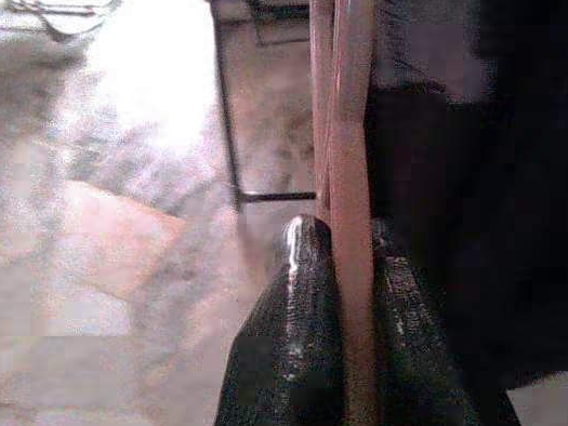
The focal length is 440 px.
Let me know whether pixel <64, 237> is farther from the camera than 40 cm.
yes
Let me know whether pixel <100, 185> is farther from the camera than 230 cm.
no
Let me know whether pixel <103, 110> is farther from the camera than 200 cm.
no
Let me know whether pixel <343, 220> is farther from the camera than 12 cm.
no
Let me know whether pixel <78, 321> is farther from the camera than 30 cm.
yes
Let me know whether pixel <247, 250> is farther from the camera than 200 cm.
no
